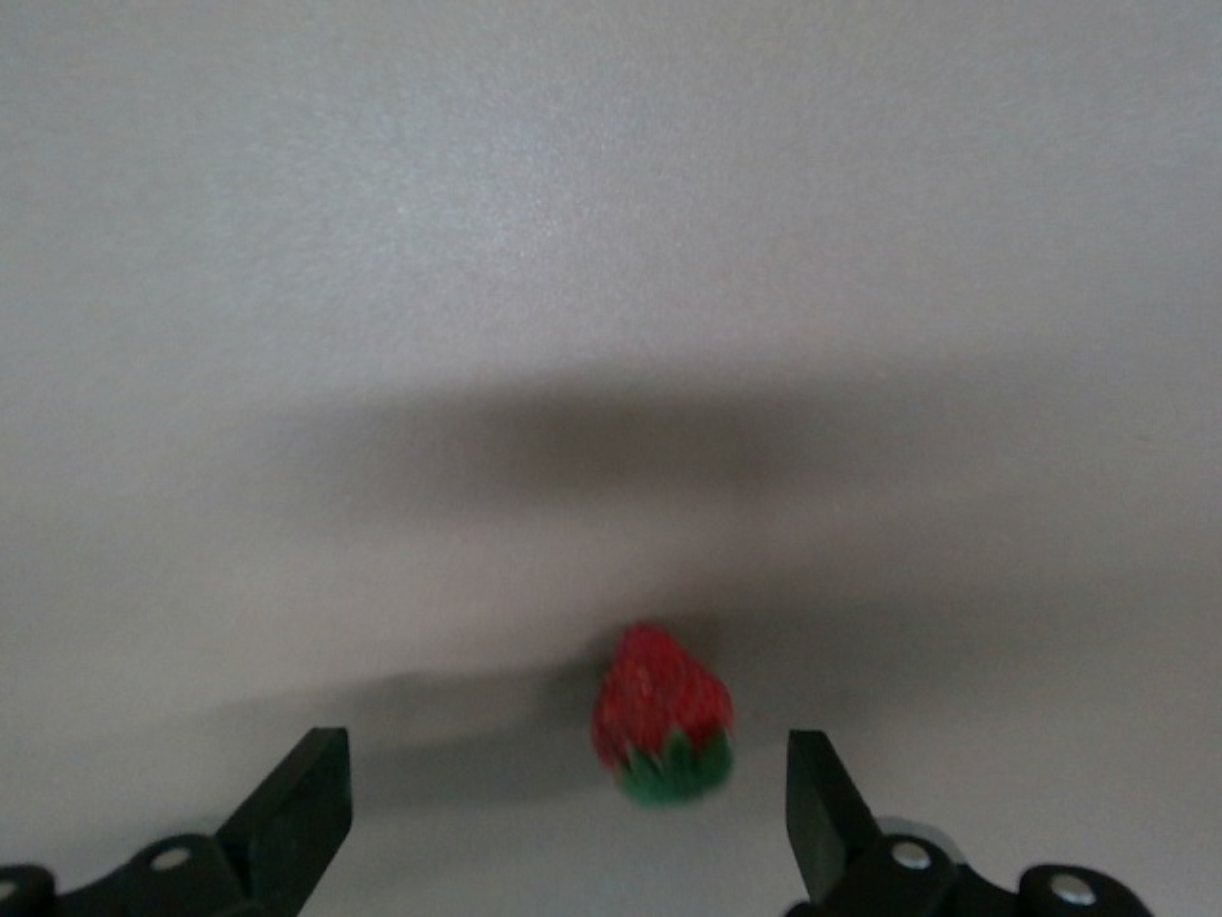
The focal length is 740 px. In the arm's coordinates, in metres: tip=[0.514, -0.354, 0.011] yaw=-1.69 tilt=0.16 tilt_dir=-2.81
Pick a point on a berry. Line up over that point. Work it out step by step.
Berry: at (661, 715)
Where the gripper would land: (569, 704)
Error right in the image ≈ 0.020 m
Error up in the image ≈ 0.008 m
Image right, in the arm's axes = (cos(yaw), sin(yaw)) = (cos(-1.69), sin(-1.69)) = (-0.119, -0.993)
Image up, in the arm's axes = (-sin(yaw), cos(yaw)) = (0.993, -0.119)
Move = error right × image right + error up × image up = 0.020 × (-0.119, -0.993) + 0.008 × (0.993, -0.119) = (0.006, -0.021) m
Target = tip + move = (0.514, -0.354) + (0.006, -0.021) = (0.520, -0.375) m
Length of the move = √(0.006² + (-0.021)²) = 0.022 m
Lined up before the move (within 0.02 m)? 0.022 ≥ 0.02, so no
